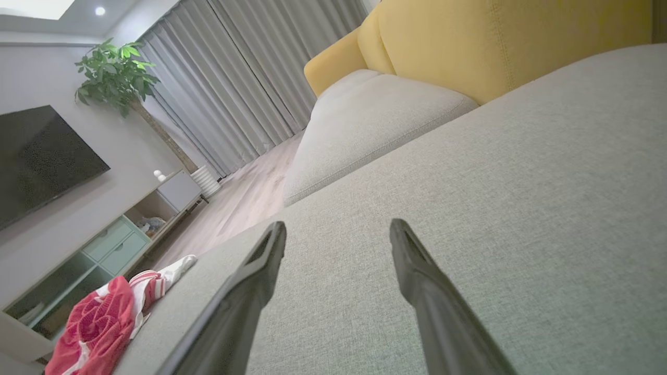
Locate the TV cabinet and estimate the distance from the camera (cm).

x=104, y=245, 192 cm

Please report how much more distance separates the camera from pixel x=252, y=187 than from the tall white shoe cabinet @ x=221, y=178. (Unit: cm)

not found

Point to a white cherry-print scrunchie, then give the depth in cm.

can't see any white cherry-print scrunchie

